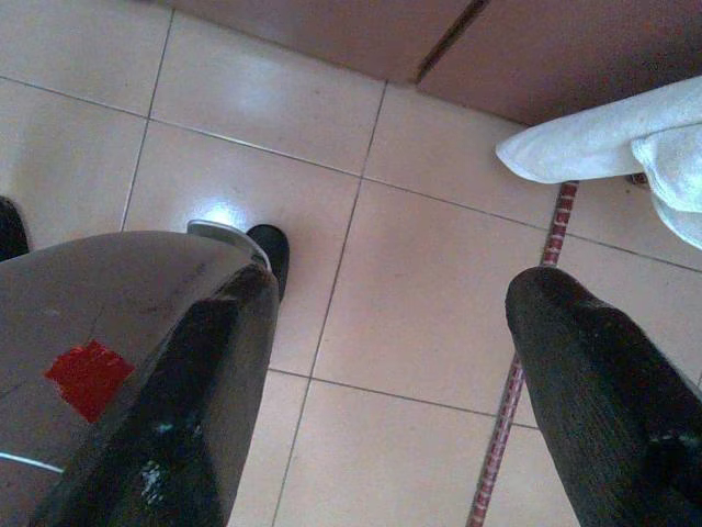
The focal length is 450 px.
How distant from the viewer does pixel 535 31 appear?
38.9 centimetres

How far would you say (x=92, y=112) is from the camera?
0.579 meters

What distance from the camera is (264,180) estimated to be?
61.8 centimetres

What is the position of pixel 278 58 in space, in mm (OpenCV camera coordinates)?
(-97, -269, 598)

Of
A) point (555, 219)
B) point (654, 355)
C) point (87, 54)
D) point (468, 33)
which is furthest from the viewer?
point (555, 219)

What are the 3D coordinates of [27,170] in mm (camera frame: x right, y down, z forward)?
(-426, -113, 583)

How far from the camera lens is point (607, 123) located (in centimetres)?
37.2

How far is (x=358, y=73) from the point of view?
0.608 meters

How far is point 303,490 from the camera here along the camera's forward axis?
27.02 inches

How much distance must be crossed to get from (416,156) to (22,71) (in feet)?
1.724

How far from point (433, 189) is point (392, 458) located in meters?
0.423

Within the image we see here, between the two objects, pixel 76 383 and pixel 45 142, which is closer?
pixel 76 383

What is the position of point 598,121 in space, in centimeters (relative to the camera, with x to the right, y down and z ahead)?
(21.8, -11.8, 38.4)

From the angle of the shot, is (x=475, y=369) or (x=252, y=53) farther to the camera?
(x=475, y=369)

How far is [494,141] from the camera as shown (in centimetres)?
64.4

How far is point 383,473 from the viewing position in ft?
2.278

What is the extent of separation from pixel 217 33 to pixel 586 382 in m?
0.647

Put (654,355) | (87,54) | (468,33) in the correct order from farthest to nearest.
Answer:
(87,54), (468,33), (654,355)

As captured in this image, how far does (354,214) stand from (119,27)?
389 millimetres

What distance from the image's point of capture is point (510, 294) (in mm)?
102

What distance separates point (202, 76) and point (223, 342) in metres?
0.609

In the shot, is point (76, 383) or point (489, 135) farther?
point (489, 135)

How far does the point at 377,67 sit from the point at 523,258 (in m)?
0.354
